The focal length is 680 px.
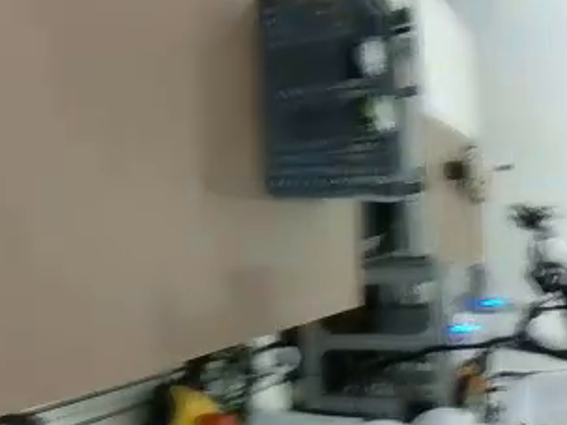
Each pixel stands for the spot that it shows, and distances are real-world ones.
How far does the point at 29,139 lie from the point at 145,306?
20.9 cm

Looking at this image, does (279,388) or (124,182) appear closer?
(124,182)

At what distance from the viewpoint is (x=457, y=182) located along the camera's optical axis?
291.7cm

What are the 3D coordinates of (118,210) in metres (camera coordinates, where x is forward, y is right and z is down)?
(0.626, -0.155, -0.003)

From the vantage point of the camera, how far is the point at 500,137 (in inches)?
165.86

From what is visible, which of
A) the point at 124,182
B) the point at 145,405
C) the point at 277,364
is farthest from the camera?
the point at 277,364

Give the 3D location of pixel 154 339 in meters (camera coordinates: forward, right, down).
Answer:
(0.663, -0.130, 0.126)

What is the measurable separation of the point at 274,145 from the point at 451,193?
2030 mm

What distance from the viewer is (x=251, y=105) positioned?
88.0 centimetres

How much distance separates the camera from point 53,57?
1.813ft

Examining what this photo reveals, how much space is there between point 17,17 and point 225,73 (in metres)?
0.342

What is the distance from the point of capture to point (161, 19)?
2.312 ft

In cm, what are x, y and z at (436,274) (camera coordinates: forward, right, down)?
(251.1, 57.8, 23.1)

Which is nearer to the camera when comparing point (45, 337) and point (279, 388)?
point (45, 337)

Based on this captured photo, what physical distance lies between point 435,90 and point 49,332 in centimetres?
233.7

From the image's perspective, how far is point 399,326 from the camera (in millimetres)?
2877

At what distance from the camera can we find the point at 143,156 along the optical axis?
0.667 metres

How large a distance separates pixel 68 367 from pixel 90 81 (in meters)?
0.256

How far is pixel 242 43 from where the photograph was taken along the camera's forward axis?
0.868 m

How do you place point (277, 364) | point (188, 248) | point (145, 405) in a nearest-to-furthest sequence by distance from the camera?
point (188, 248)
point (145, 405)
point (277, 364)

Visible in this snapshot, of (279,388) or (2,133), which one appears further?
(279,388)

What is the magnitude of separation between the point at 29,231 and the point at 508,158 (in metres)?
4.025

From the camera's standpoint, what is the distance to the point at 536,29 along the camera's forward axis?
4137 millimetres
